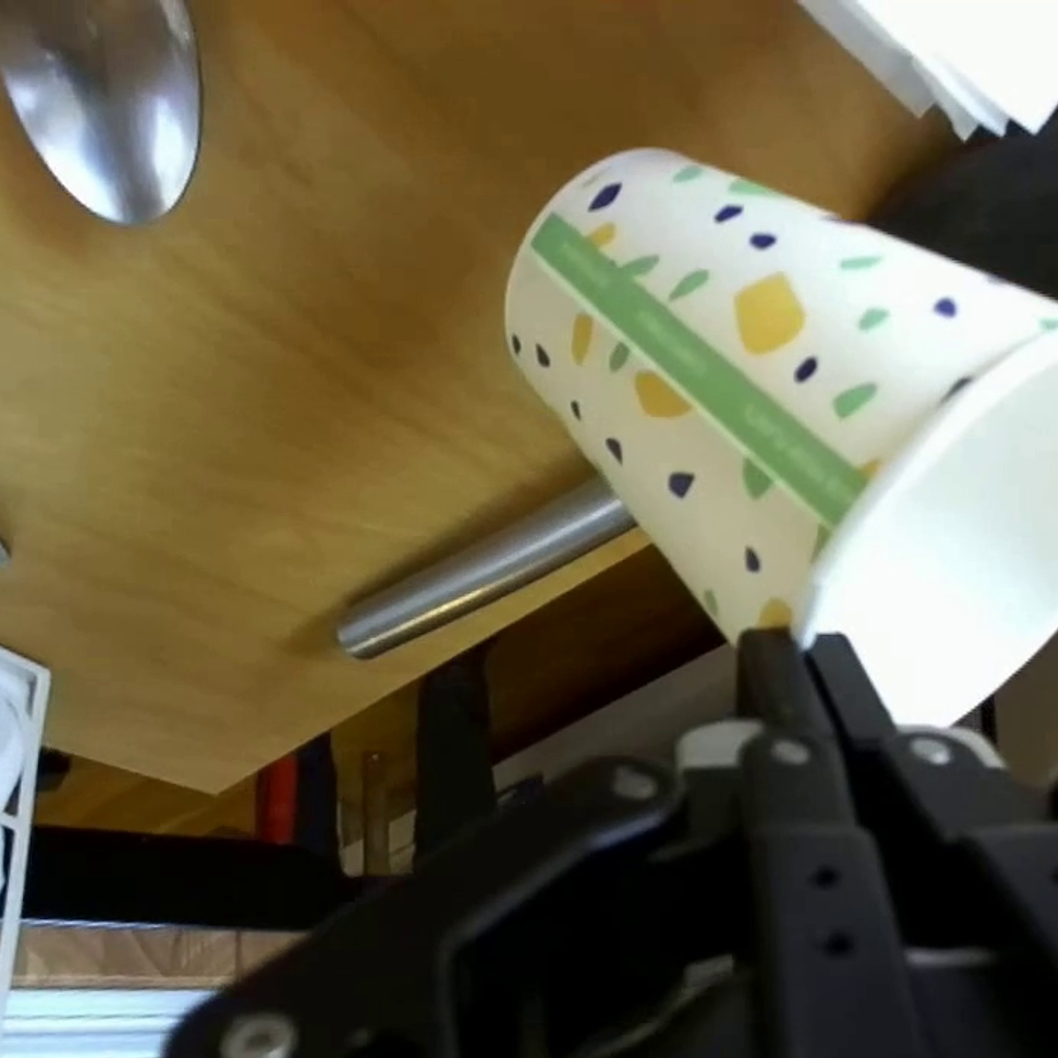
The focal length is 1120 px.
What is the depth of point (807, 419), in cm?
16.0
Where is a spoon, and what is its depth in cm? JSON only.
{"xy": [93, 55], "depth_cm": 22.8}
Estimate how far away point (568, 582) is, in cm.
44.0
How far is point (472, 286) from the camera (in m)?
0.315
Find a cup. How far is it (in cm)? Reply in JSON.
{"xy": [873, 431], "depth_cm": 15.2}
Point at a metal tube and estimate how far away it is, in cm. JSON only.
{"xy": [500, 565], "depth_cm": 38.8}
